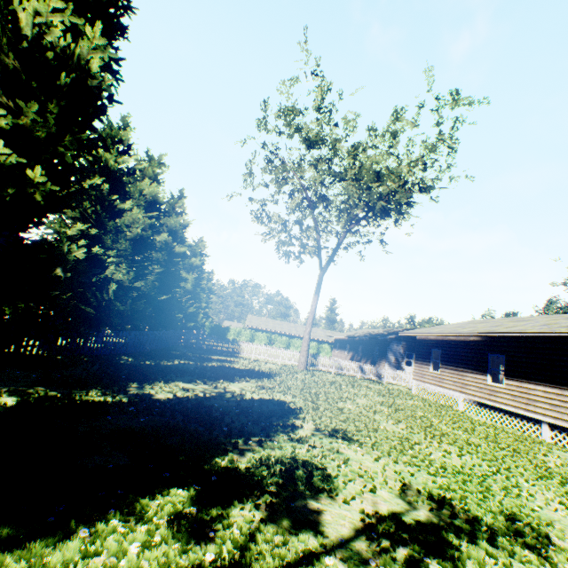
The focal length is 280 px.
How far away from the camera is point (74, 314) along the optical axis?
1209 cm

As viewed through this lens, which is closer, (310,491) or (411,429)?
(310,491)

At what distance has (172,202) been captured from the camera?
23.0 m

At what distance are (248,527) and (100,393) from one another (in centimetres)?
573

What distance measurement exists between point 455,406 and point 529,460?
34.3 ft

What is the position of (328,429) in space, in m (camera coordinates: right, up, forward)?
(1.26, -4.08, 7.99)

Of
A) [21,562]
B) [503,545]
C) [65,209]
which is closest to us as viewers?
[21,562]

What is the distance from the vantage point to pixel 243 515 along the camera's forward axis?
350 cm

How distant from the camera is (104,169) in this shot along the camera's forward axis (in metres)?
12.3

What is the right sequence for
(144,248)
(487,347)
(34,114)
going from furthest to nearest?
(144,248) → (487,347) → (34,114)

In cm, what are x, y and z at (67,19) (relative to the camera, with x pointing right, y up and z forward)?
(-535, 651, 700)

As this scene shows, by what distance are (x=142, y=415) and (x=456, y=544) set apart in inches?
232

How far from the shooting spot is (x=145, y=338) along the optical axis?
643 inches

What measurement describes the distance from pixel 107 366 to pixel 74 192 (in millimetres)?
6044

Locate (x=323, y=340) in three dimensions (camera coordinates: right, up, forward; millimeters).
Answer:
(7657, -10926, 55062)

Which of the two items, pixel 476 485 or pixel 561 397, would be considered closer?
pixel 476 485

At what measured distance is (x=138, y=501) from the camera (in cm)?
330

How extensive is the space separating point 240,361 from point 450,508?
58.5 ft

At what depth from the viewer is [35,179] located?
661 centimetres

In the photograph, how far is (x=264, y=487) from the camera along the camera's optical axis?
4.25 m

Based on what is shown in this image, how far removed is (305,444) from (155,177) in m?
18.0

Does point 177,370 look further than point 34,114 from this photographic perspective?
Yes

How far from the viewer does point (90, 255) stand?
11.5 meters
